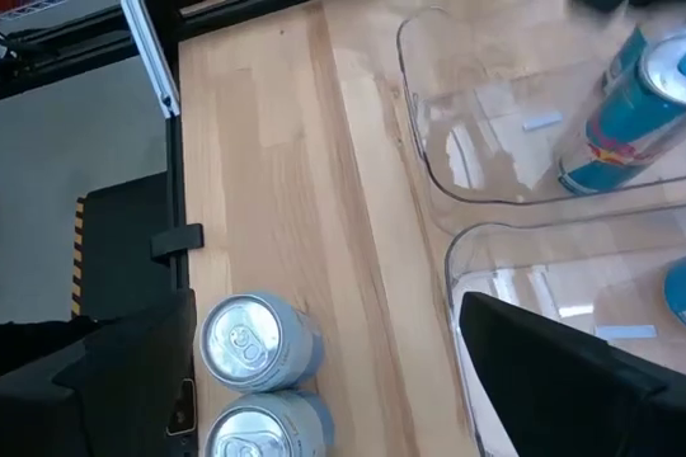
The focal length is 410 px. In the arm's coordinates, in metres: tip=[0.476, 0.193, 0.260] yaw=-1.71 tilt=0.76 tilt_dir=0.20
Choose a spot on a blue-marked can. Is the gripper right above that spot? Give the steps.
Blue-marked can: pixel (637, 126)
Where the gripper would land: (396, 355)
Gap right in the picture ~ 0.159 m
Gap up in the picture ~ 0.124 m
Picture right, in the arm's axes = (cos(yaw), sin(yaw)) = (cos(-1.71), sin(-1.71)) = (-0.139, -0.990)
Picture up, in the arm's axes = (-sin(yaw), cos(yaw)) = (0.990, -0.139)
Move = gap right * picture right + gap up * picture up = 0.159 * (-0.139, -0.990) + 0.124 * (0.990, -0.139) = (0.101, -0.175) m
New position = tip + move = (0.476, 0.193) + (0.101, -0.175) = (0.577, 0.018) m
Distance to move = sqrt(0.101**2 + (-0.175)**2) = 0.202 m
Lined up (within 0.02 m)? 0.202 >= 0.02, so no
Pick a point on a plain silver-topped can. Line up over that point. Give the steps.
Plain silver-topped can: pixel (261, 338)
Where the gripper would land: (396, 355)
Gap right in the picture ~ -0.073 m
Gap up in the picture ~ 0.004 m
Picture right, in the arm's axes = (cos(yaw), sin(yaw)) = (cos(-1.71), sin(-1.71)) = (-0.139, -0.990)
Picture up, in the arm's axes = (-sin(yaw), cos(yaw)) = (0.990, -0.139)
Move = gap right * picture right + gap up * picture up = -0.073 * (-0.139, -0.990) + 0.004 * (0.990, -0.139) = (0.014, 0.072) m
New position = tip + move = (0.476, 0.193) + (0.014, 0.072) = (0.490, 0.265) m
Distance to move = sqrt(0.014**2 + 0.072**2) = 0.073 m
Lined up to begin with (within 0.02 m)? 0.073 >= 0.02, so no
